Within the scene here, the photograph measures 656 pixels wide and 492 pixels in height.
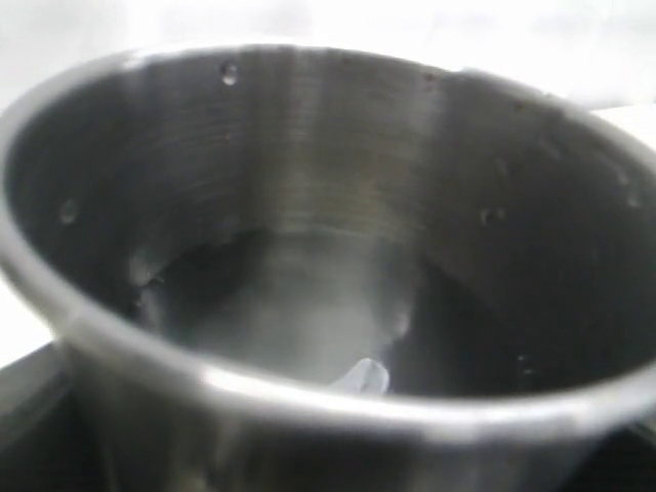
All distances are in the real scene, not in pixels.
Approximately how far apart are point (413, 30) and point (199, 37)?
0.198 m

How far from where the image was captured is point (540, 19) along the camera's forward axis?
0.533 metres

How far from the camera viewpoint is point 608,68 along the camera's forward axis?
0.637m

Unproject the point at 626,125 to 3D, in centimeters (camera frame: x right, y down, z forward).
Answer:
(37.3, -12.1, 63.2)

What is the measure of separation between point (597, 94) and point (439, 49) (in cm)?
29.6

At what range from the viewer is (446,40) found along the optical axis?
0.485 metres

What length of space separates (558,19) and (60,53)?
485mm

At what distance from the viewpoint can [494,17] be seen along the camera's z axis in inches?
19.66

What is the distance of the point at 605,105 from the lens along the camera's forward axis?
2.230 ft

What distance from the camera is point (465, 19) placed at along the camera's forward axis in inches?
19.03

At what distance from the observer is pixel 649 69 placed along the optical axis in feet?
2.245

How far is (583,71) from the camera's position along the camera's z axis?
2.027 feet

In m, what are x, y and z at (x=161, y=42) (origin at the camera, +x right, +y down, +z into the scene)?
(-0.115, -0.126, 0.355)

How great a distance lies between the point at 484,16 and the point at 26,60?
39.4cm

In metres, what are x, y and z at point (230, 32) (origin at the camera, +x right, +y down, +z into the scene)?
(-0.071, -0.141, 0.375)

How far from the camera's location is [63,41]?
32.4 centimetres
